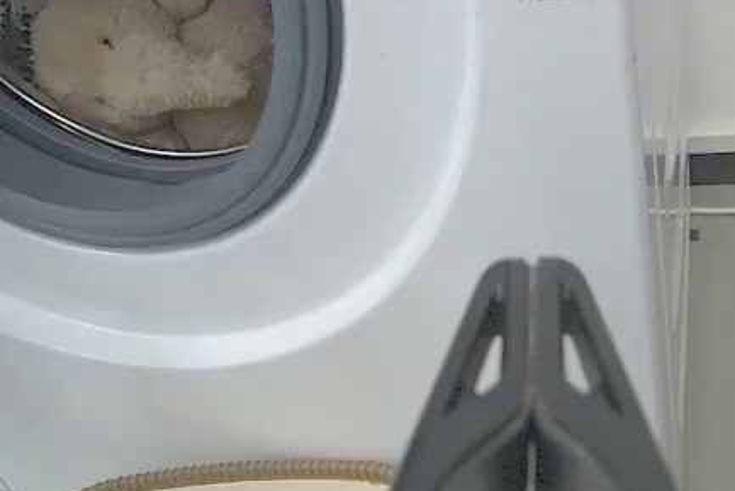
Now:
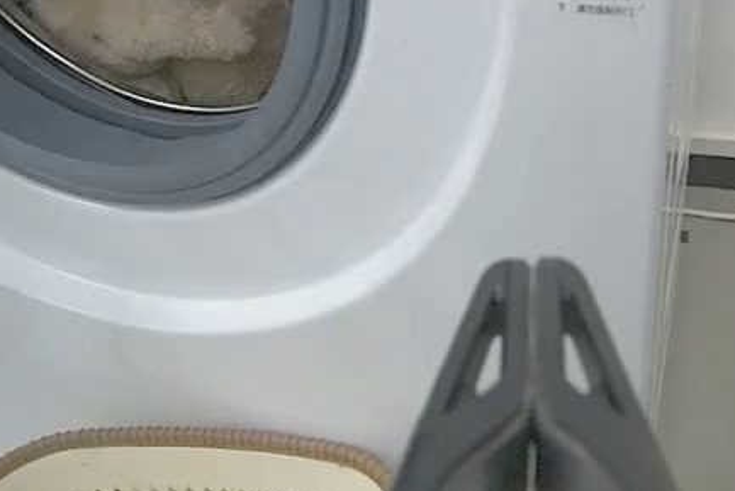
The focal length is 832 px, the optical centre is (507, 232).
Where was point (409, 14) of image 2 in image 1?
[382, 28]
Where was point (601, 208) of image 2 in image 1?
[588, 198]
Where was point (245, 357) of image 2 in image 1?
[268, 386]
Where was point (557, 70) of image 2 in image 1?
[525, 60]
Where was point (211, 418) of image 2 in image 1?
[243, 453]
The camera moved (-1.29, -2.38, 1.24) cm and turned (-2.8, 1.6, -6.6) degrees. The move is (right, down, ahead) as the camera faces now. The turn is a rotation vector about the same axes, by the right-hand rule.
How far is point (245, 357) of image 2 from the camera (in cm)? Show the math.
In image 1: (268, 386)
Lens distortion: small
Corrected for the turn = (268, 386) rotated by (2.8, -1.6, 6.6) degrees = (231, 316)
Shift in y = 316 - 357 = -41 px
Pixels from centre = 316 - 232 = 84 px
Depth = (focal length * move down - pixels from centre * move ahead) / shift = (832 * (-2.38) - 84 * 1.24) / (-41) = (-1980.16 - 104.16) / (-41) = -2084.32 / (-41) = 50.8 cm
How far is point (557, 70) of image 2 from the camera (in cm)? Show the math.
In image 1: (525, 60)
Lens distortion: small
Corrected for the turn = (525, 60) rotated by (2.8, -1.6, 6.6) degrees = (524, 19)
Shift in y = 19 - 70 = -51 px
Pixels from centre = 19 - 232 = -213 px
Depth = (focal length * move down - pixels from centre * move ahead) / shift = (832 * (-2.38) - (-213) * 1.24) / (-51) = (-1980.16 - (-264.12)) / (-51) = -1716.04 / (-51) = 33.6 cm
